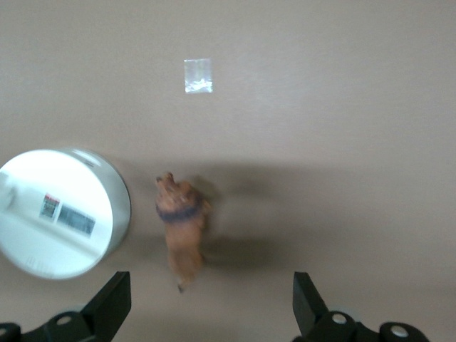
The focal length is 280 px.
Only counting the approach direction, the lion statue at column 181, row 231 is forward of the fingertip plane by 61 millimetres.
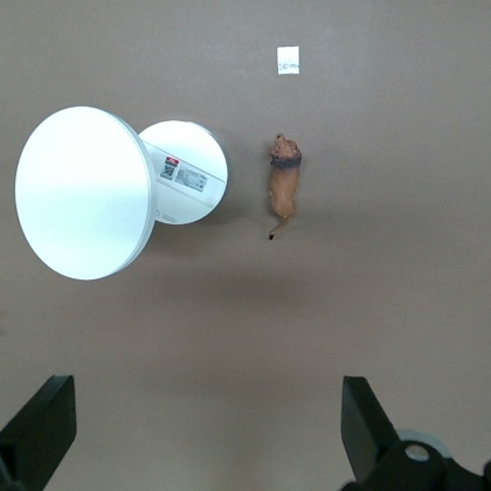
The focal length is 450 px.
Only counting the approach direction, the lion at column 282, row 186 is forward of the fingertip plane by 342 millimetres.
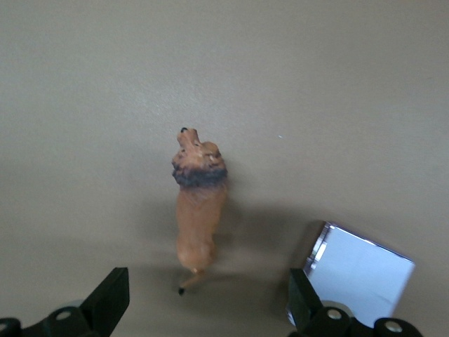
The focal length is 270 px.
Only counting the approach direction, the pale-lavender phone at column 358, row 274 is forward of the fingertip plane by 41 millimetres.
